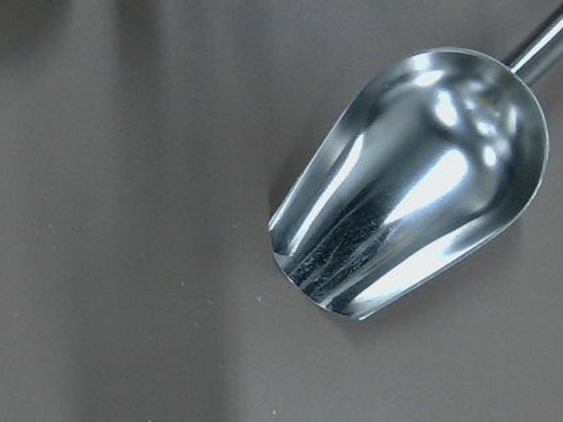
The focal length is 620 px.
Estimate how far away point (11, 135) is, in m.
0.356
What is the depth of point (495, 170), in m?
0.307
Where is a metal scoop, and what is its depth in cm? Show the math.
Location: (431, 162)
Edges: (440, 48), (536, 191)
Apparent span = √((536 − 440)² + (191 − 48)²) = 172 px
Physical span ≈ 8.3 cm
Depth = focal length × physical span ÷ apparent span = 620 × 8.3 ÷ 172 = 29.9 cm
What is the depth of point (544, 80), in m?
0.331
